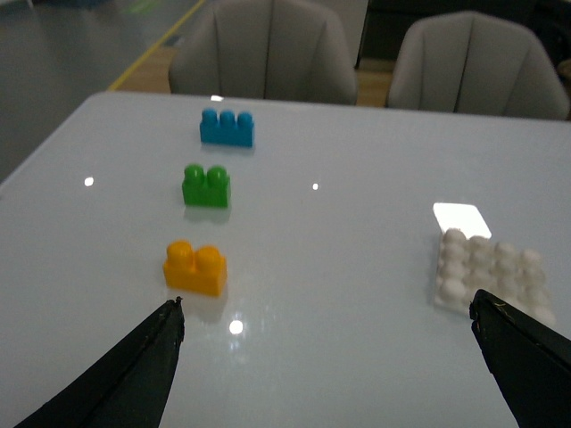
Tell me the distance from the viewpoint to pixel (82,264). Give it in inches.
=> about 17.3 in
Given 29 in, is pixel (45,275) nearer the camera than that?
=> yes
Depth to pixel (475,102), please. Give it in inches.
=> about 38.5 in
Depth reading at pixel (476,267)? Give it in inches.
=> about 17.4 in
Quick check: how far is pixel (475,102) from pixel (476,267)? Give it in inches.
=> about 28.3 in
From where this photo was taken, how far away is pixel (545,373)? Give it in inches.
=> about 3.0 in
which of pixel (330,315) and pixel (524,85) does the camera see from farther away
=> pixel (524,85)
What's the 3D distance pixel (330,315) to pixel (82,264)? Give it in inches.
=> about 12.2 in
